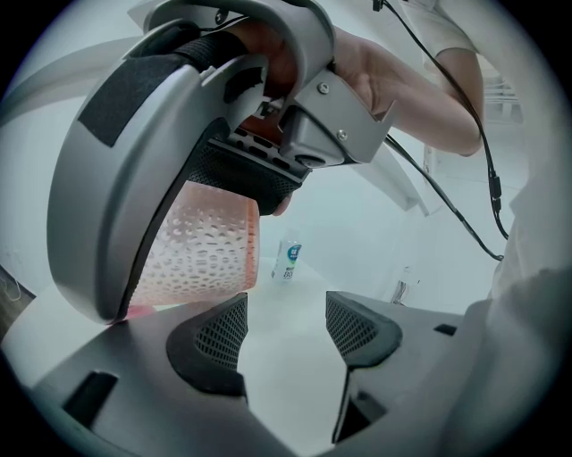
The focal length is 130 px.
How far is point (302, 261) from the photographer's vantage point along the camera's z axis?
2.345ft

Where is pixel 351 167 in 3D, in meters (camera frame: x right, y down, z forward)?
(0.381, -0.365, 0.721)

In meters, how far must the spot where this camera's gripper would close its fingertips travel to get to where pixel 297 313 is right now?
0.242

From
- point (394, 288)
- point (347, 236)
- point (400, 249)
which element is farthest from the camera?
point (394, 288)

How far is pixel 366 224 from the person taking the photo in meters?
0.909

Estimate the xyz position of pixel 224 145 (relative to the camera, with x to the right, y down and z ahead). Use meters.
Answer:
(-0.055, -0.071, 0.100)

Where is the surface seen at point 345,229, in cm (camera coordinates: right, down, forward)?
(36.4, 1.0, 81.2)

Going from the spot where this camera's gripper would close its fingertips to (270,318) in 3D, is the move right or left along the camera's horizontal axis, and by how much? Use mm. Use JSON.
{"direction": "left", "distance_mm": 46}

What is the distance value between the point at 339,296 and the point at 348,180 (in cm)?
80.5

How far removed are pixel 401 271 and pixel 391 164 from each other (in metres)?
1.646

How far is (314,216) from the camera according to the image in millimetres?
678

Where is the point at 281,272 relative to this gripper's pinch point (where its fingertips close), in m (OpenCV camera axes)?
(-0.026, 0.083, 0.290)

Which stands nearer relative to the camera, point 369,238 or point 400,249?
point 369,238

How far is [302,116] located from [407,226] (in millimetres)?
1900

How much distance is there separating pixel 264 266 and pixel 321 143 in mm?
473

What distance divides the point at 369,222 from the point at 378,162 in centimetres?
44.5

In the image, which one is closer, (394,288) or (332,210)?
(332,210)

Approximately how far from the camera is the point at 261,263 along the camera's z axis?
1.647 ft

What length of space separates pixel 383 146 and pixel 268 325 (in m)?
0.964

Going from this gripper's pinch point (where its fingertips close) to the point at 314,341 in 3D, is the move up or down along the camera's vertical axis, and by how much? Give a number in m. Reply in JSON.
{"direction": "down", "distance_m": 0.177}

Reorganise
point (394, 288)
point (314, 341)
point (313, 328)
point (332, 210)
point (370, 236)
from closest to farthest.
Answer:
point (314, 341) → point (313, 328) → point (332, 210) → point (370, 236) → point (394, 288)

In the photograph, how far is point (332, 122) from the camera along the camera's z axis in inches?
2.41

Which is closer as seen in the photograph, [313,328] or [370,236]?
[313,328]

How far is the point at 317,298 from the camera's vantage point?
14.85 inches

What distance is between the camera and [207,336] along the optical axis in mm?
39

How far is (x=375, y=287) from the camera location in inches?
51.30

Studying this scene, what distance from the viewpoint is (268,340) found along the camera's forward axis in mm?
205
